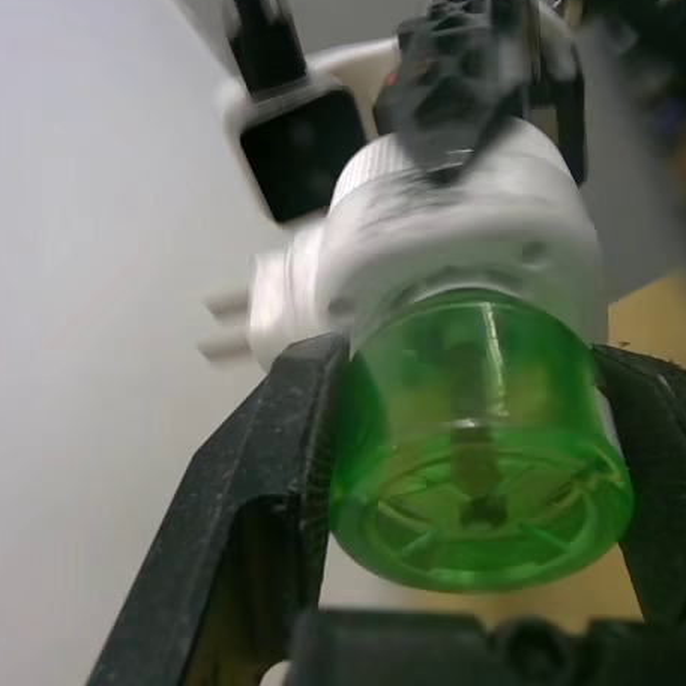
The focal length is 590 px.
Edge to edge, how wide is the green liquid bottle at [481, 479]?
3.7 cm
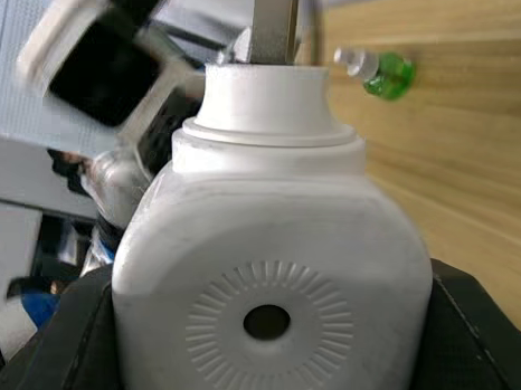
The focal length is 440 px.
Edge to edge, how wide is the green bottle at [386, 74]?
3.7 cm
